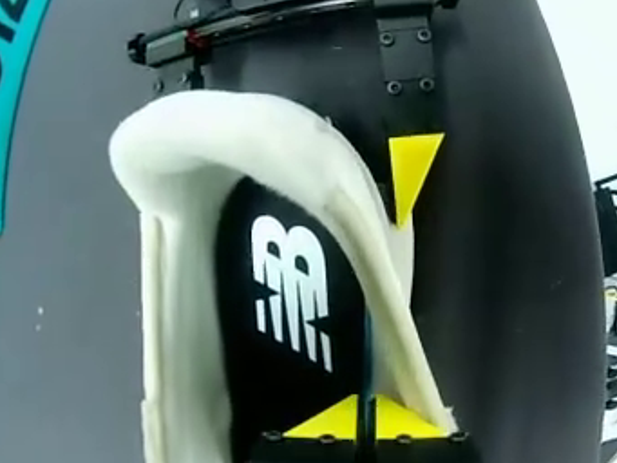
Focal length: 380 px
Is pixel (608, 11) less than 52 centimeters out from the lens? Answer yes or no.
Answer: No.
In this image, which is closer: pixel (87, 40) or pixel (474, 82)? Answer in a sentence.
Answer: The nearer to the camera, of pixel (87, 40) and pixel (474, 82), is pixel (474, 82).
Distance of pixel (608, 11) relative to pixel (129, 51) (centimetres)? Answer in a sentence.
Answer: The vector from pixel (129, 51) to pixel (608, 11) has a length of 140.3 centimeters.
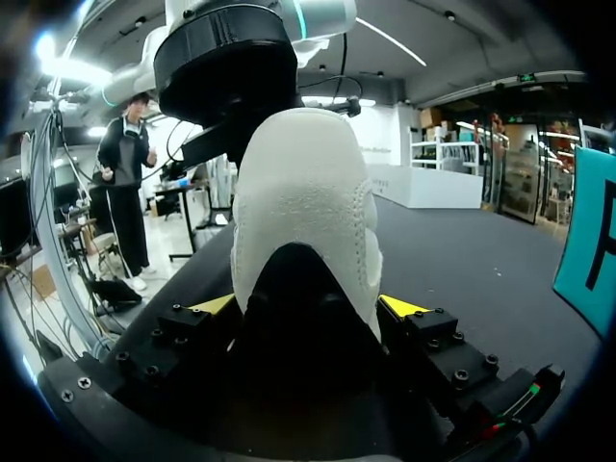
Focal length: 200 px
Is pixel (410, 132) less than 970 centimeters out from the lens? Answer yes or no.
Answer: Yes.
In this image, which is closer: pixel (382, 186) or pixel (274, 199)? Answer in a sentence.
Answer: The nearer to the camera, of pixel (382, 186) and pixel (274, 199), is pixel (274, 199).
Distance of pixel (382, 186) relative to pixel (431, 89) (centimetres)? Answer in a sentence.
Answer: The vector from pixel (431, 89) to pixel (382, 186) has a length of 441.9 centimeters.
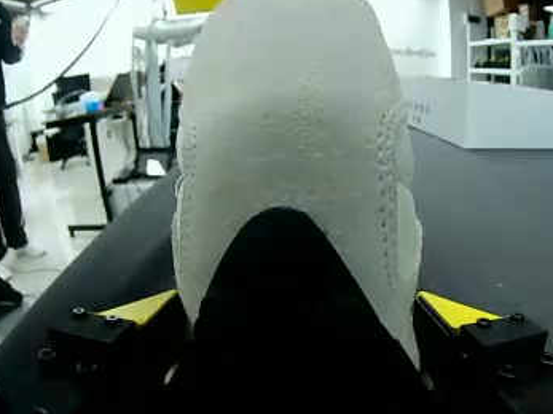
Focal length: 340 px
Is pixel (50, 136) less than 540 centimeters out from the lens? Answer yes or no.
Answer: Yes.
In this image, which is closer: pixel (442, 225) or pixel (510, 180)? Answer in a sentence.
Answer: The nearer to the camera, of pixel (442, 225) and pixel (510, 180), is pixel (442, 225).
Distance of pixel (40, 242) relative to pixel (129, 150) (centimetres)? Answer in a sentence.
Answer: The vector from pixel (129, 150) to pixel (40, 242) has a length of 94.1 centimeters.
